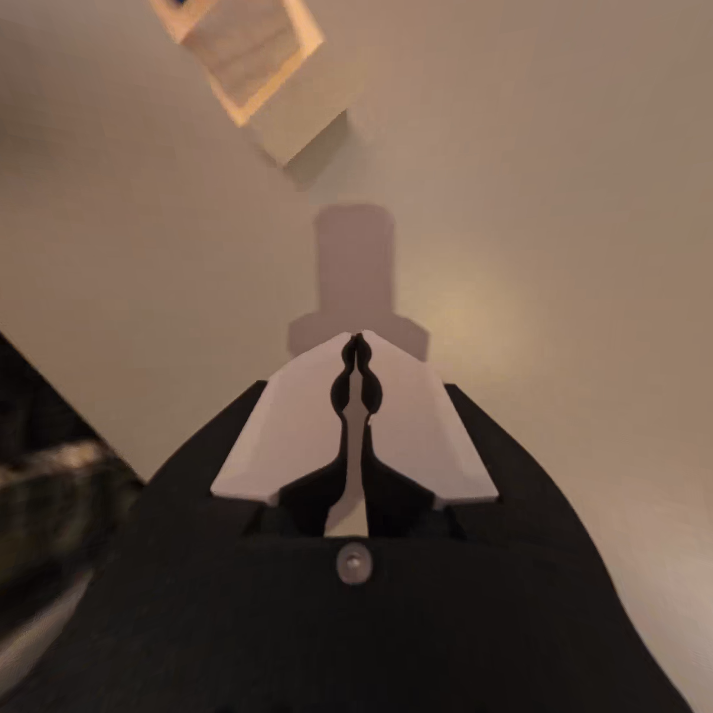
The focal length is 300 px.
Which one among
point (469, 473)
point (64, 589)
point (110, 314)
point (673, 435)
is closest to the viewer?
point (469, 473)

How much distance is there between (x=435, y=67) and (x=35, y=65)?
25.8 cm

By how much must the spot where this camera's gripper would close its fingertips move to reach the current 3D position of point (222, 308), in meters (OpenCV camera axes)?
(-0.097, -0.026, 0.072)

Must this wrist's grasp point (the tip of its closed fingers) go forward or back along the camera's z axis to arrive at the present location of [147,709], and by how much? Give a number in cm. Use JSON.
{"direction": "back", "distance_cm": 10.8}

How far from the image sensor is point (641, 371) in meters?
0.179

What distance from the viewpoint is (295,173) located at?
0.187 m

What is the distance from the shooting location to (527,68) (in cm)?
15.7

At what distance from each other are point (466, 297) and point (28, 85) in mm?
323

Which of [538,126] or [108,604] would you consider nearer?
[108,604]

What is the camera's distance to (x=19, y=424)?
289 millimetres

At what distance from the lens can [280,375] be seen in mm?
98

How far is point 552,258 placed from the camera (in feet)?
0.573

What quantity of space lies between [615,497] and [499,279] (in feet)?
0.540

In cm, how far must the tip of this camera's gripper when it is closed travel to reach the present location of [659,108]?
19.3

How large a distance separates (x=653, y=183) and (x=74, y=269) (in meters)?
0.379

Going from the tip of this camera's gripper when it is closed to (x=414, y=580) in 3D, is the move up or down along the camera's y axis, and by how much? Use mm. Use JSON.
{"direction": "down", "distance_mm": 44}

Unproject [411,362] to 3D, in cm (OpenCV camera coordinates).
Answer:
(2.0, 0.2, 10.6)

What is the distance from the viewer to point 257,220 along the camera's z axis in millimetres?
197

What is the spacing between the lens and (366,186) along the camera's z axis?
0.182 m

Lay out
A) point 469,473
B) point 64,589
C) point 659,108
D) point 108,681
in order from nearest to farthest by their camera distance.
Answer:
point 108,681
point 469,473
point 659,108
point 64,589

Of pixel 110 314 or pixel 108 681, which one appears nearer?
pixel 108 681

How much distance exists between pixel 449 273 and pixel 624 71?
0.411 feet

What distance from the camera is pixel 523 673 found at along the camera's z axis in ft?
0.128

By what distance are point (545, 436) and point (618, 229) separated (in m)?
0.129

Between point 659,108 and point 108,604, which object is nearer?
point 108,604

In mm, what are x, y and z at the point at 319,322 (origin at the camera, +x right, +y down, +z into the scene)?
(-26, -23, 206)

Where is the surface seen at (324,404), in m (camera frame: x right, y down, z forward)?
(-0.009, 0.014, 0.087)
